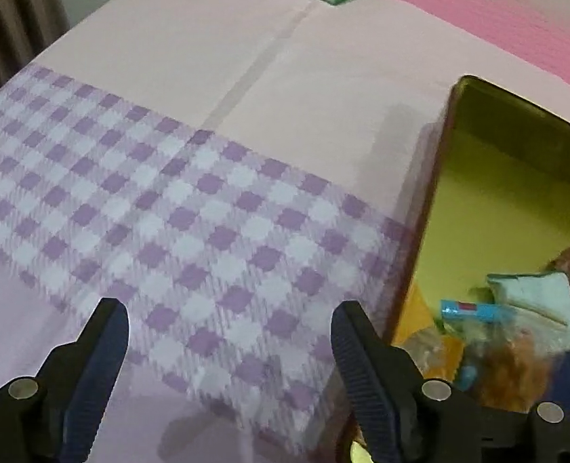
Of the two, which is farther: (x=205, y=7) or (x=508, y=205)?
(x=205, y=7)

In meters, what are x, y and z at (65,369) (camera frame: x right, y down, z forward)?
(-0.046, 0.031, 0.078)

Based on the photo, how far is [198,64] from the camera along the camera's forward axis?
28.3 centimetres

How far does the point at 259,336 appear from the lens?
193 mm

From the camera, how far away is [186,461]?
0.539ft

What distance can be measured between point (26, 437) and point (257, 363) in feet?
0.443

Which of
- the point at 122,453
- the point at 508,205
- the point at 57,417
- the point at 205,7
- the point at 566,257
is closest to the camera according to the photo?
the point at 57,417

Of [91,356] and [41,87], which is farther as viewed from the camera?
[41,87]

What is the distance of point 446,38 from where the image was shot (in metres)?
0.334

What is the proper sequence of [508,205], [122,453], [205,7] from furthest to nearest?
1. [205,7]
2. [508,205]
3. [122,453]

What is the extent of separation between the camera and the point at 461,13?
1.184 ft

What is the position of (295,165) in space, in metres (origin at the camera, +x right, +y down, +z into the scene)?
(0.006, -0.039, 0.243)

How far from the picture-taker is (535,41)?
356 mm

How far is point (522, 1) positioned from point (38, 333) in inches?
22.88

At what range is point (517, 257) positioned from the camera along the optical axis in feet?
0.750

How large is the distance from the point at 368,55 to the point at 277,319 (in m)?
0.221

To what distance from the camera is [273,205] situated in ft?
0.748

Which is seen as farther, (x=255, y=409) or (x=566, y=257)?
(x=566, y=257)

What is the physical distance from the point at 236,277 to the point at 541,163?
0.227 meters

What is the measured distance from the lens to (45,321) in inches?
7.32

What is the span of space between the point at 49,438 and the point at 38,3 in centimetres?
97.8

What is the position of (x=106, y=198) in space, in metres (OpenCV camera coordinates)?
(-0.101, -0.018, 0.223)

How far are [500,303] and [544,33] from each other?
1.165 ft
